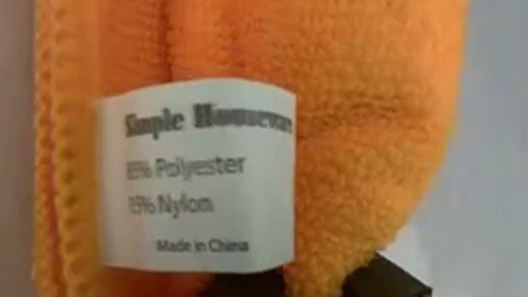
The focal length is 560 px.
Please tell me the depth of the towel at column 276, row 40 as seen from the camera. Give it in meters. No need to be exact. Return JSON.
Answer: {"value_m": 0.09}
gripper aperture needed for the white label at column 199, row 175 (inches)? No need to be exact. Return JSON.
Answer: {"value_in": 1}
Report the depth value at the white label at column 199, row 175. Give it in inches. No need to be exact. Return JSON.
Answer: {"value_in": 3}
